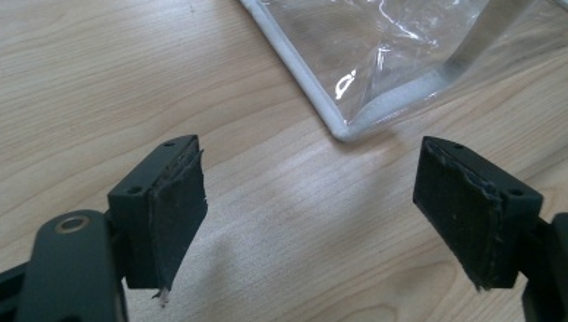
Compared with pixel (403,3), is pixel (292,176) farther from the camera?
1: No 2: Yes
1: No

Compared with pixel (398,309), is pixel (65,37) farther from the camera?
1: No 2: Yes
2: Yes

Compared with pixel (508,94), is pixel (290,212) farther from the camera?
1: No 2: Yes
1: No

Checking: how far is pixel (72,95) from my camera right now?
1: 0.17 m 2: 0.09 m 3: 0.34 m
1: 0.17 m

